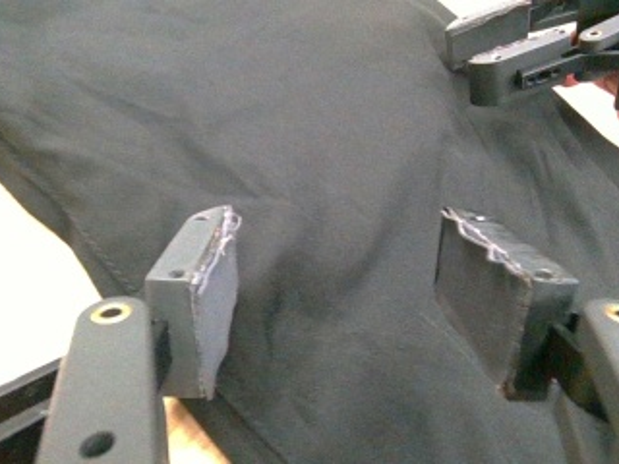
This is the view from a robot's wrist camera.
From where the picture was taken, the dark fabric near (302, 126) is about 21 centimeters away.
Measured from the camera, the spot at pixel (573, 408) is 6 centimeters away.
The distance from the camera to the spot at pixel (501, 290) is 8 centimeters.
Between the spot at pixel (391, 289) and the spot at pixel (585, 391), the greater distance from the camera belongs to the spot at pixel (391, 289).
